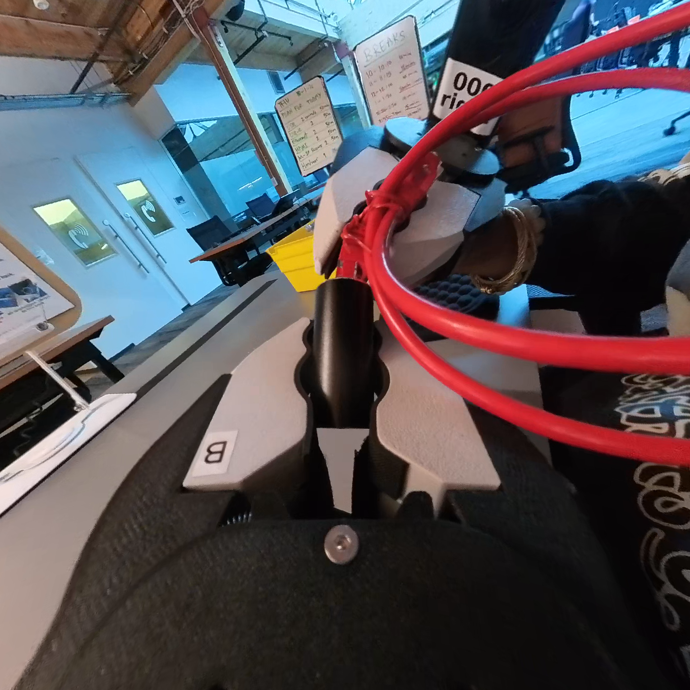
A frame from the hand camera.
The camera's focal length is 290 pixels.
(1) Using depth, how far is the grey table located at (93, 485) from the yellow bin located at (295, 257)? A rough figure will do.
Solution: Somewhere around 42 centimetres.
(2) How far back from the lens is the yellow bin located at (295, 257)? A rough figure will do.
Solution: Roughly 53 centimetres.
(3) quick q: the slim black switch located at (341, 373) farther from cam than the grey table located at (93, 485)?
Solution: No.
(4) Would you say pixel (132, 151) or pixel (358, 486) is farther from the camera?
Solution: The farther one is pixel (132, 151).
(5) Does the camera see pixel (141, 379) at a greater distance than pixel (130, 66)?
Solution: No.
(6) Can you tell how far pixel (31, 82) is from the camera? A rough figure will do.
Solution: Somewhere near 346 centimetres.
